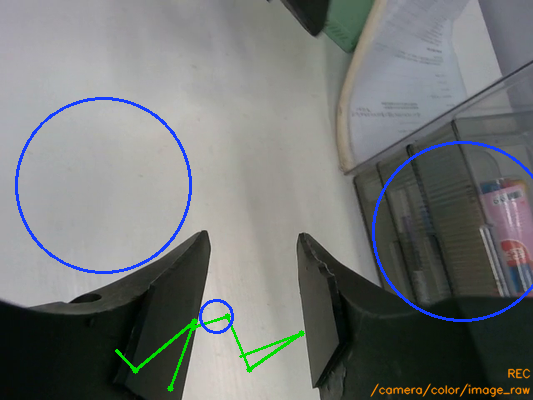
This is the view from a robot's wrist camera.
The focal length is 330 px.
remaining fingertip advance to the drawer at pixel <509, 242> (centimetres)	5.2
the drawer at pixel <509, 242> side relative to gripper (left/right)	right
